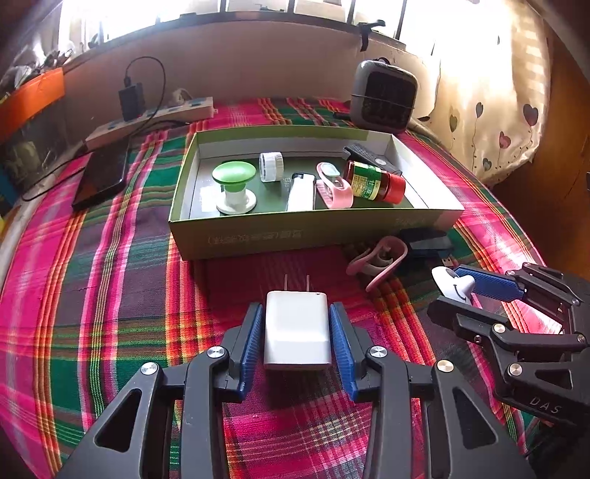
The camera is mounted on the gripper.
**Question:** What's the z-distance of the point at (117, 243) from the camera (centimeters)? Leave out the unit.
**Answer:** 14.6

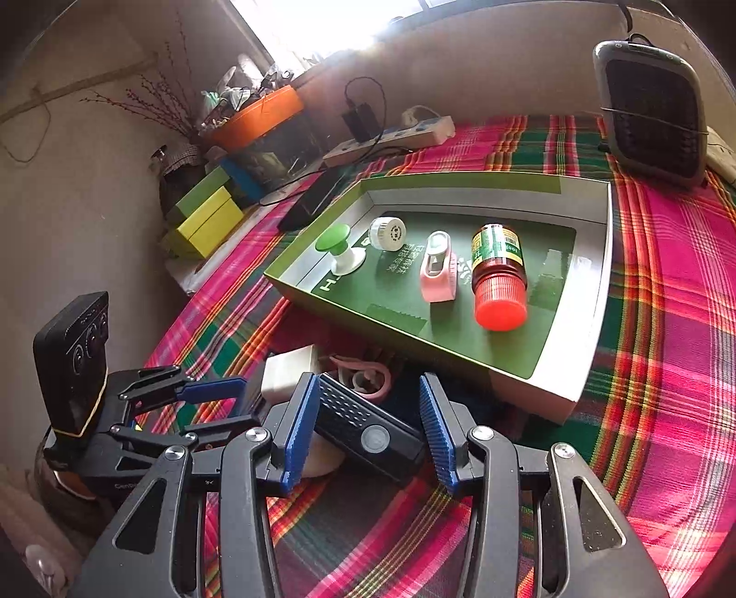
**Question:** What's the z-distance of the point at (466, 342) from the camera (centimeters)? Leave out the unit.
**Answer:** 14.9

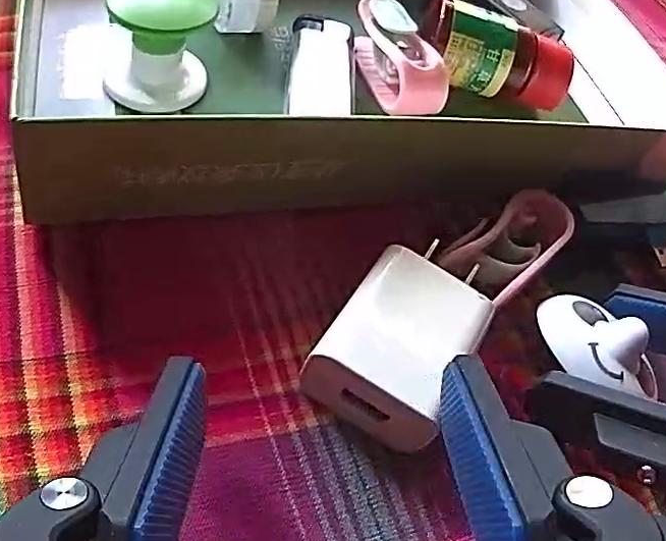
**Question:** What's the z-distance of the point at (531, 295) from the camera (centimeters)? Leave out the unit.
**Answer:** 18.3

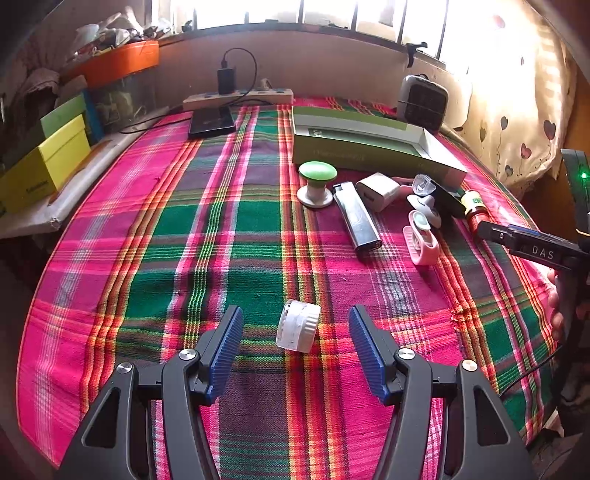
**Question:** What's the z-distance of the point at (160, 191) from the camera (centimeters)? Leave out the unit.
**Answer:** 20.7

